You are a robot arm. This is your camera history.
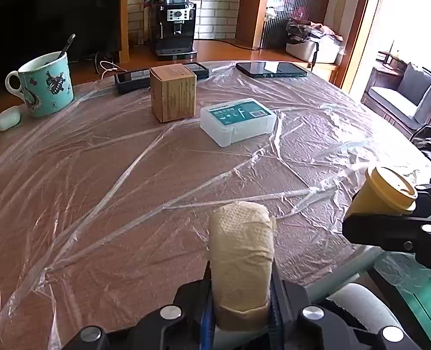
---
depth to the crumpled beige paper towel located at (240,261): 3.3 inches
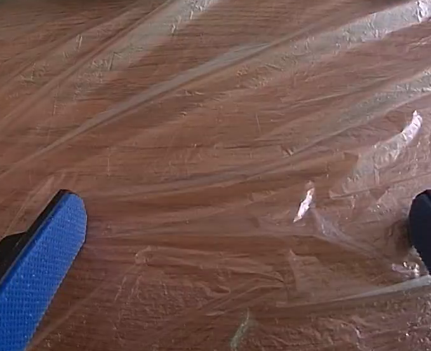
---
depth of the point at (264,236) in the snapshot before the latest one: 3.5 inches
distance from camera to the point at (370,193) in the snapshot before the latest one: 4.7 inches
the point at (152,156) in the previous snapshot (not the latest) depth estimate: 10.8 inches
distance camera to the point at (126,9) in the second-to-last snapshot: 44.6 inches
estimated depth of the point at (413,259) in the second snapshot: 4.2 inches
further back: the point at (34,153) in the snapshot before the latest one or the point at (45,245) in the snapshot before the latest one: the point at (34,153) in the snapshot before the latest one
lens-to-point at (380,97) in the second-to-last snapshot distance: 78.6 inches
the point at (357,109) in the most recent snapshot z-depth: 5.1 inches
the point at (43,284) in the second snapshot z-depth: 3.5 inches
